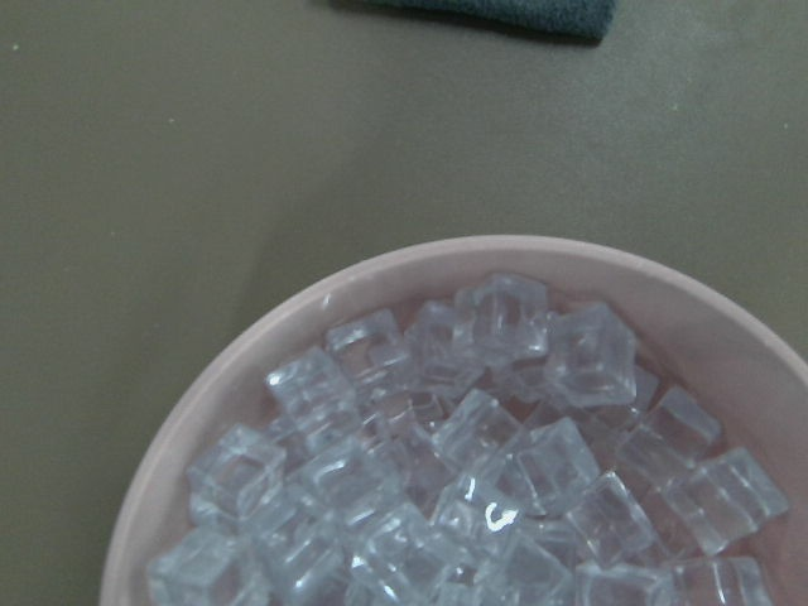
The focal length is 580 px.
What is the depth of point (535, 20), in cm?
23.8
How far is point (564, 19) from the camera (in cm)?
23.7
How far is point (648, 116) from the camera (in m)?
0.245
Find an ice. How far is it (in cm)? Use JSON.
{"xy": [590, 360], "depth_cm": 18.0}
